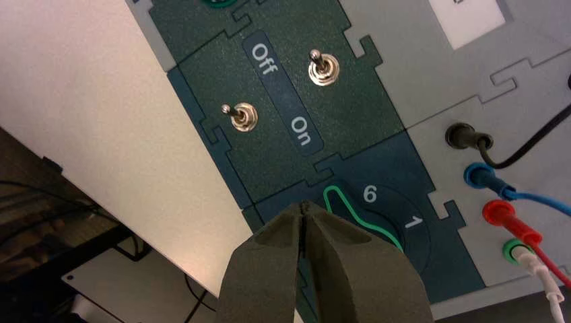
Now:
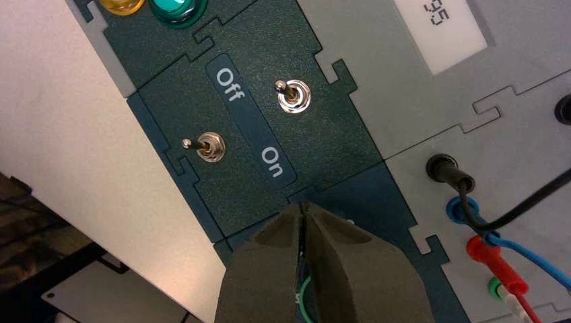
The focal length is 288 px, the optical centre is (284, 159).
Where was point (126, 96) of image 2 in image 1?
[167, 70]
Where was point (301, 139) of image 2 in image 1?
[329, 109]
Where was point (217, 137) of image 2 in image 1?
[250, 108]
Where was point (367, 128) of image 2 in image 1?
[391, 99]
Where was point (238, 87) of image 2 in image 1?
[271, 61]
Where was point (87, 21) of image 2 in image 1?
[135, 1]
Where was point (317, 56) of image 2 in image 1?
[346, 33]
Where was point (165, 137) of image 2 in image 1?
[201, 108]
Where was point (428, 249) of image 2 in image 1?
[446, 214]
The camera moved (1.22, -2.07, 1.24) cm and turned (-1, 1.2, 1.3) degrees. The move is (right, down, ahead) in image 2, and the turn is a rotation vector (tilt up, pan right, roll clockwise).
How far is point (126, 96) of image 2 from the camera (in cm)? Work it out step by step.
In image 1: (167, 70)
Lens distortion: small
With the camera's turn undone = (167, 70) rotated by (1, -1.2, -1.3) degrees = (157, 66)
Disparity in x = 157 - 126 = 31 px
Pixels from centre = 157 - 284 = -127 px
Depth = (focal length * move right - pixels from centre * move ahead) / disparity = (288 * 1.22 - (-127) * 1.24) / 31 = (351.36 - (-157.48)) / 31 = 508.84 / 31 = 16.4 cm
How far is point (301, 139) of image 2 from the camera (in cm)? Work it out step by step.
In image 1: (329, 109)
Lens distortion: small
With the camera's turn undone = (329, 109) rotated by (1, -1.2, -1.3) degrees = (322, 103)
Disparity in y = 103 - 139 = -36 px
Pixels from centre = 103 - 159 = -56 px
Depth = (focal length * move down - pixels from centre * move ahead) / disparity = (288 * (-2.07) - (-56) * 1.24) / (-36) = (-596.16 - (-69.44)) / (-36) = -526.72 / (-36) = 14.6 cm
